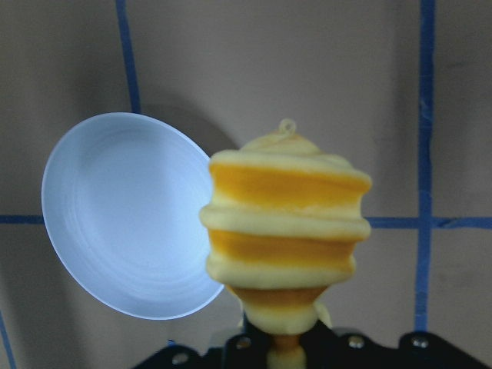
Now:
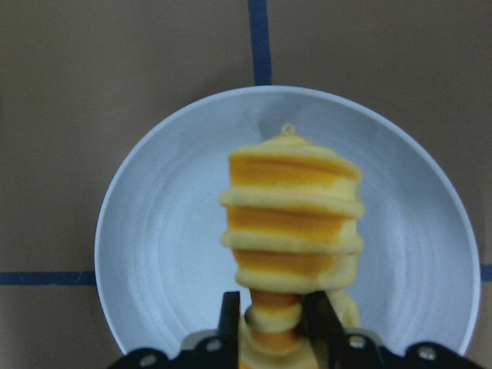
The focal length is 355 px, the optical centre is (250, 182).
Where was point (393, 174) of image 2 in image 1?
hidden
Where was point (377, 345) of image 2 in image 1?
on the gripper
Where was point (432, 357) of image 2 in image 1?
on the gripper
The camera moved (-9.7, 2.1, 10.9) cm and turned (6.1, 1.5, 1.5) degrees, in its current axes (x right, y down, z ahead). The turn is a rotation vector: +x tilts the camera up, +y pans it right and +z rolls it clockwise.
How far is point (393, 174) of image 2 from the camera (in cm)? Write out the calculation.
Same point in image 1: hidden, so can't triangulate
Depth by eye ≈ 19.4 cm
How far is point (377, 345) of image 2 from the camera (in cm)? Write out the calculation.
Same point in image 1: it moves with the camera, so can't triangulate
Depth by eye ≈ 10.9 cm
